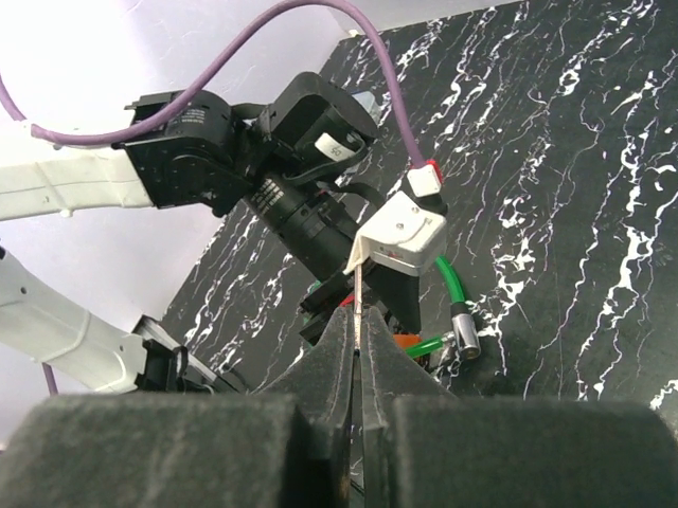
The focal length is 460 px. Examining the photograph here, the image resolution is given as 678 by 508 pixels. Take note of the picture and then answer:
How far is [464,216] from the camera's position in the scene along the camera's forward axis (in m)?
0.54

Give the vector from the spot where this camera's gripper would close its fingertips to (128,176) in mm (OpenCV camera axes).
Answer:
(-143, -72, 169)

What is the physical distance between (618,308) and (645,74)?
28.1cm

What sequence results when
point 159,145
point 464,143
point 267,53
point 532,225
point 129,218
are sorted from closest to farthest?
point 159,145
point 532,225
point 464,143
point 129,218
point 267,53

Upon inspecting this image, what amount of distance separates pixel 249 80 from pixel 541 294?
72.9cm

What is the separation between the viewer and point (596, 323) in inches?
15.20

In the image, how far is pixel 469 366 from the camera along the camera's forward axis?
1.441 feet

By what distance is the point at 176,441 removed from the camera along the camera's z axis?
3.2 centimetres

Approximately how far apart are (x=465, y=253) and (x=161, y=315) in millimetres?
633

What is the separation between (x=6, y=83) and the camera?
2.271 feet

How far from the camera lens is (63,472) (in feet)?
0.10

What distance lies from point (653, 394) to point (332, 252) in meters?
0.27

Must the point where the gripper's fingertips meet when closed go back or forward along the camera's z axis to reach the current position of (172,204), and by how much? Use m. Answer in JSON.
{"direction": "forward", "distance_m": 0.188}

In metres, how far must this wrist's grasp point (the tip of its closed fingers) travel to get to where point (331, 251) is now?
0.21

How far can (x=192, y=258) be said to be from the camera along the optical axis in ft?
2.96

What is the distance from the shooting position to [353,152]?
0.33 meters

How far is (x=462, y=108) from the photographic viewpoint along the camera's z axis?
641 mm

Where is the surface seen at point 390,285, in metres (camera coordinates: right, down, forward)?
(0.040, 0.024, 0.350)

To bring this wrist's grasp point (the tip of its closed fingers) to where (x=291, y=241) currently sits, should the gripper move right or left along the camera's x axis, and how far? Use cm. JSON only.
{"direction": "left", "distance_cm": 3.7}

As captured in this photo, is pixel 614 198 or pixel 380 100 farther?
pixel 380 100

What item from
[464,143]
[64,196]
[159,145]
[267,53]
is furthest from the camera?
[267,53]

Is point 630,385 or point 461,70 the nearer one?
point 630,385

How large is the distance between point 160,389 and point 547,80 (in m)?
0.61

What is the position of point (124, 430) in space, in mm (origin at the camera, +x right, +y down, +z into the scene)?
(-15, 13, 33)

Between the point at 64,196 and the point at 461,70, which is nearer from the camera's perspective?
the point at 64,196

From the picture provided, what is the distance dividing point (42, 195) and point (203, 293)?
495mm

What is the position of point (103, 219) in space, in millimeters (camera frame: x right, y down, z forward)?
(-405, -59, 810)
